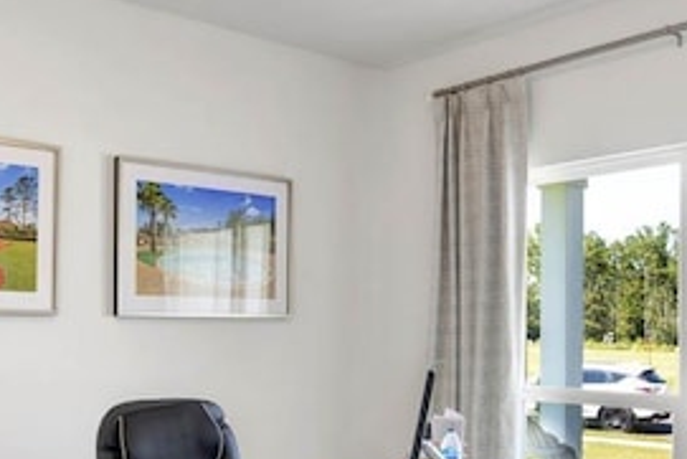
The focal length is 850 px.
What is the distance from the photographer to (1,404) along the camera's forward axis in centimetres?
317

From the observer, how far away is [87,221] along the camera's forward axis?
11.5ft

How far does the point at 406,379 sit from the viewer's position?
169 inches

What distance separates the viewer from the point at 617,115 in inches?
143

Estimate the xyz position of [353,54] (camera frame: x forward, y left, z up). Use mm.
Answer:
(4450, -43, 862)

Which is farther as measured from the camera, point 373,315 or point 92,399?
point 373,315

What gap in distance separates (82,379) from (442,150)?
1.98 meters

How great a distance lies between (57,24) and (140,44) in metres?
0.38

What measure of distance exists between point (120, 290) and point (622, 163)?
215cm

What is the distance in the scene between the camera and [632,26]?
361 cm

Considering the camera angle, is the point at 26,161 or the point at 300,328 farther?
the point at 300,328

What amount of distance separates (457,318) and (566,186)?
0.76 m

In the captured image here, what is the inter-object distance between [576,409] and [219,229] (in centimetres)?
179

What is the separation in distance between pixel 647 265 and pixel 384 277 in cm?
139

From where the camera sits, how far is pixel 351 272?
14.9 ft

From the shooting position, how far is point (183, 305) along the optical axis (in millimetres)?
3738

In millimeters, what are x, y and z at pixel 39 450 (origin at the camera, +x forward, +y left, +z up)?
(3254, 1212, -877)

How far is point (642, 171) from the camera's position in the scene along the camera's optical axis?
3.62 m

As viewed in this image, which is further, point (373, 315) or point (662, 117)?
point (373, 315)

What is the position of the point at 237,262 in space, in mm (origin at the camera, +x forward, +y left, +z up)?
(3985, 503, -162)

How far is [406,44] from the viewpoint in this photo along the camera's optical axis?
428 cm
